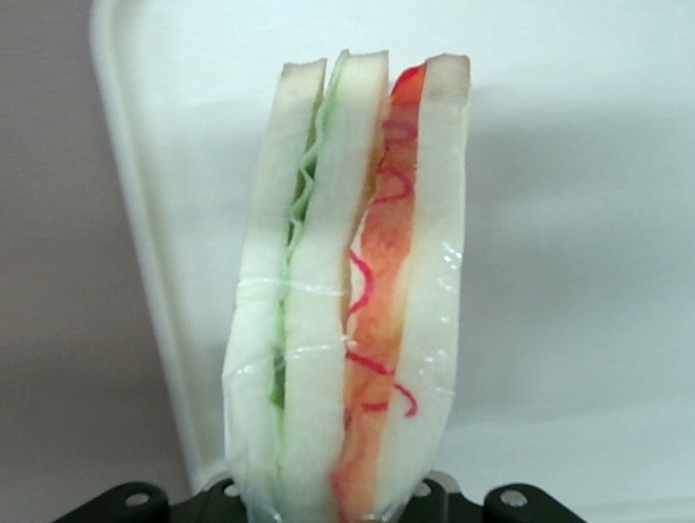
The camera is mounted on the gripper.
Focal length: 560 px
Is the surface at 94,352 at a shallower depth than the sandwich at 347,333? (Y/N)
N
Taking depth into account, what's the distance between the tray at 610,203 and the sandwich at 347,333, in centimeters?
Somewhere around 15.1 centimeters.
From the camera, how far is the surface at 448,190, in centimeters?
11.1 centimeters, roughly.
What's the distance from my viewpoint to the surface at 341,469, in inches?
That's 3.9 inches.
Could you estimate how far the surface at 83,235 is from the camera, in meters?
Maybe 0.217 meters.
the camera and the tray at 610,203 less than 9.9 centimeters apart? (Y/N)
N
